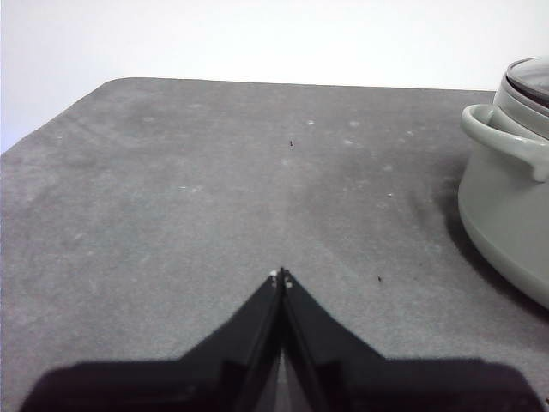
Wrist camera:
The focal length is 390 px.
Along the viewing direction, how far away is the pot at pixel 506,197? Roughly 0.266 m.
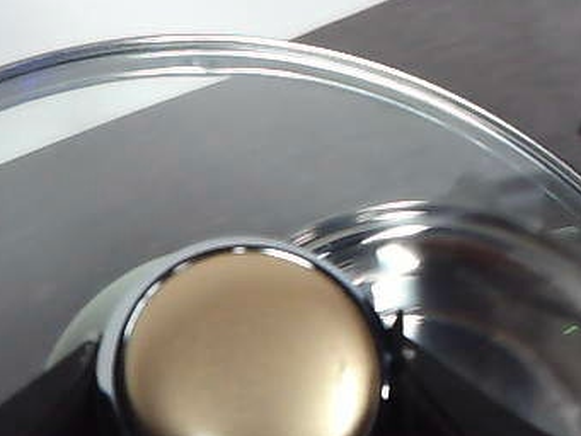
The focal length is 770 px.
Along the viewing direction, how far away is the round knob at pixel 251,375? Roughly 0.108 m.
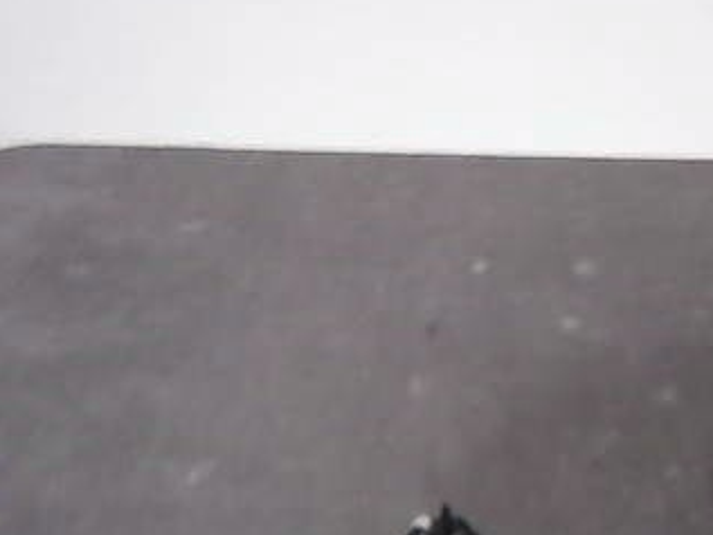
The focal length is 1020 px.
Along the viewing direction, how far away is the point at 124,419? Roughly 0.476 m.
